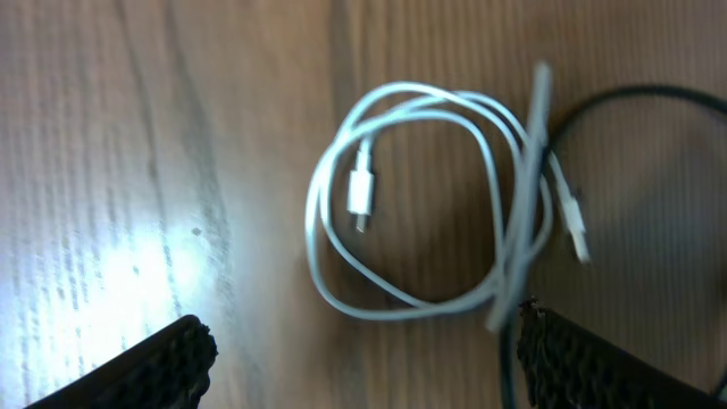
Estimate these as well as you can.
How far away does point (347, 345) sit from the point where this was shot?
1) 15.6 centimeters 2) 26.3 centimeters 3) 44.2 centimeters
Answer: 1) 15.6 centimeters
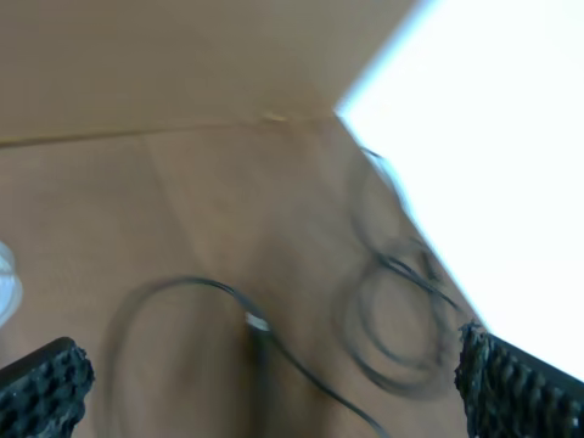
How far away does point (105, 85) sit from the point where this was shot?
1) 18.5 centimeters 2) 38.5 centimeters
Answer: 2) 38.5 centimeters
